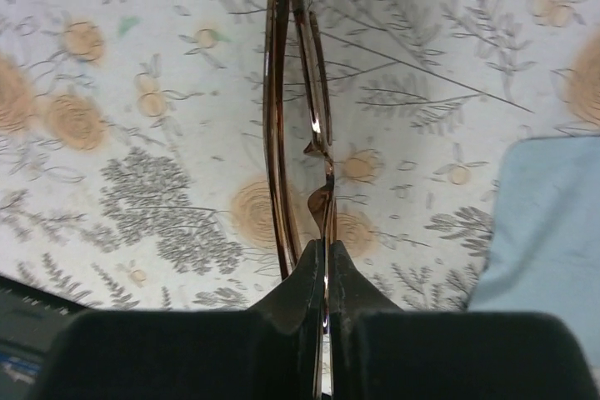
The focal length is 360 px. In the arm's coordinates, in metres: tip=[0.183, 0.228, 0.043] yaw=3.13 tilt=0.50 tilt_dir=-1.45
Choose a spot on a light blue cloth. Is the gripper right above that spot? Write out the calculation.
Light blue cloth: at (584, 264)
Where the gripper would land: (333, 213)
Error right in the image ≈ 0.131 m
Error up in the image ≈ -0.028 m
Image right, in the arm's axes = (cos(yaw), sin(yaw)) = (cos(3.13), sin(3.13)) = (-1.000, 0.012)
Image up, in the arm's axes = (-sin(yaw), cos(yaw)) = (-0.012, -1.000)
Move = error right × image right + error up × image up = 0.131 × (-1.000, 0.012) + (-0.028) × (-0.012, -1.000) = (-0.131, 0.030) m
New position = tip + move = (0.183, 0.228) + (-0.131, 0.030) = (0.052, 0.258) m
Distance to move = √((-0.131)² + 0.030²) = 0.134 m
Lined up (within 0.02 m)? 0.134 ≥ 0.02, so no
